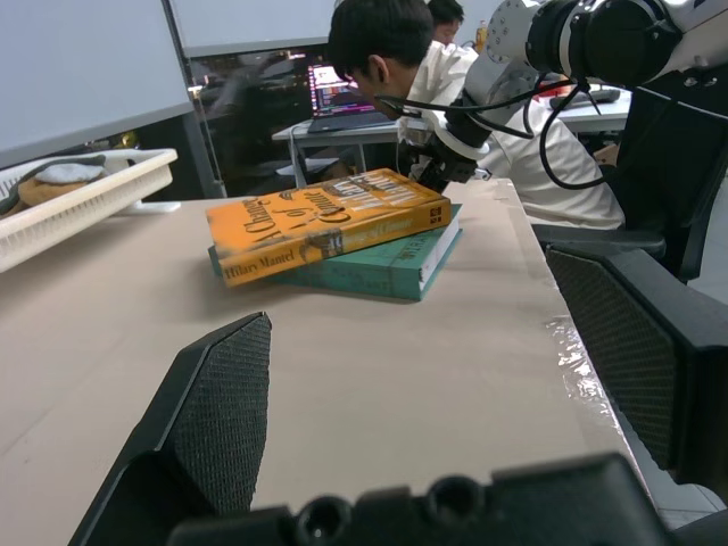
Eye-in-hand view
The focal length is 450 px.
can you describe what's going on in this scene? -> two thick books are stacked on a beige tabletop, with a robot arm reaching in behind them from the upper right. a white basket with some cloth-like items sits on the left, and the dark jaws of a gripper show at the edges. in the background there are people near a desk with an open laptop.
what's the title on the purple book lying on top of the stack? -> the top book is orange, not purple
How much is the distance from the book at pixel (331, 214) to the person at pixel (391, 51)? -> The distance is about 54.5 centimetres.
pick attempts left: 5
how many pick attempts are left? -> 5 attempts
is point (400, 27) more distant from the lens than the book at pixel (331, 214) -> Yes
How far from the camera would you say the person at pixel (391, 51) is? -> About 84.6 centimetres from the camera.
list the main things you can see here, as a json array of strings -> ["orange book", "green book", "white basket", "robot arm", "laptop", "people", "office chair", "table", "black gripper jaws"]
